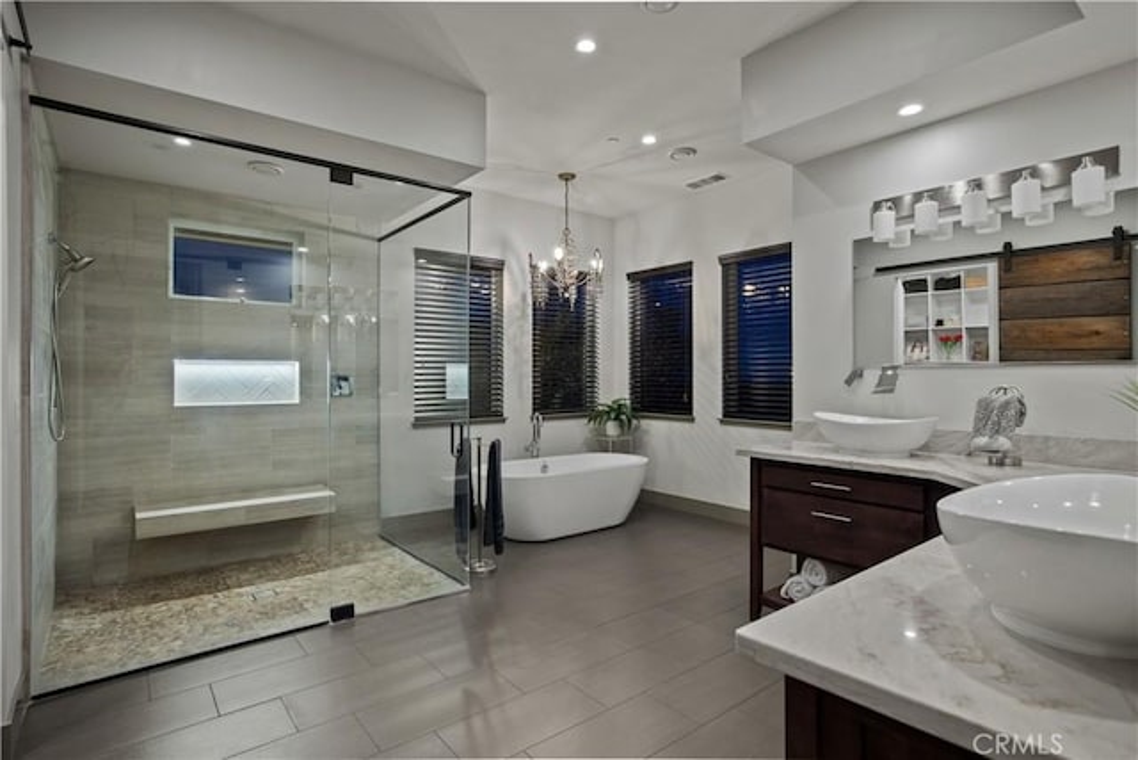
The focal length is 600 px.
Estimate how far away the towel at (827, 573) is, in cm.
318.4
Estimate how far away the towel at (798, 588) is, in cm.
316.2
